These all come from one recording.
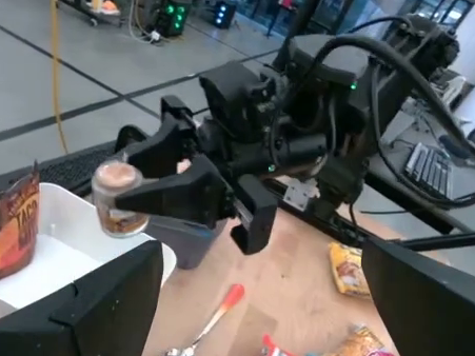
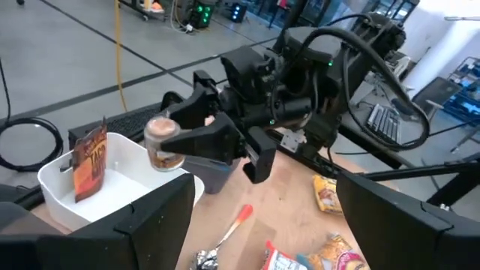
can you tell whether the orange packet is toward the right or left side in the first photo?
Left.
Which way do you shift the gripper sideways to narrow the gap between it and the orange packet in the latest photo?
Left.
